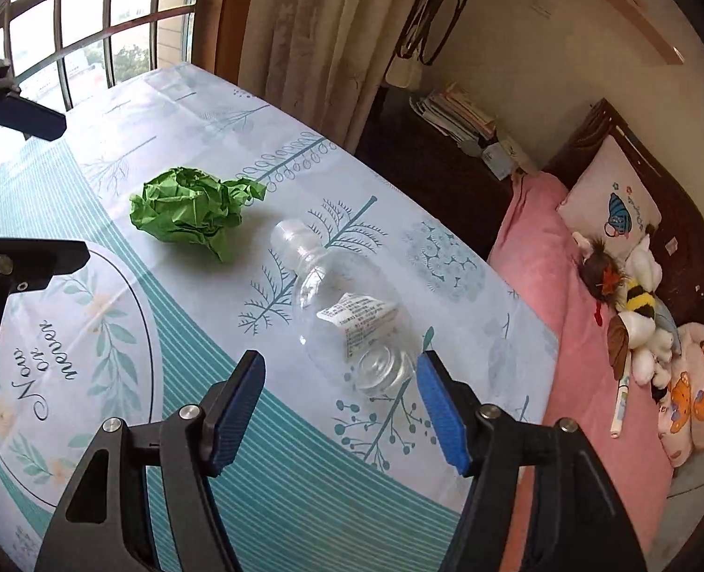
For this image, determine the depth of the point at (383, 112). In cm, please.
81.7 cm.
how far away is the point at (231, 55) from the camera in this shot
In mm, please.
504 mm.
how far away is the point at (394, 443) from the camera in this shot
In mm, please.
158 mm.
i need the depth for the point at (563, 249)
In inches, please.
23.2 in.
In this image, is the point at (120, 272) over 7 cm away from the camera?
Yes.
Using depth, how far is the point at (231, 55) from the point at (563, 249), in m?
0.981 m.
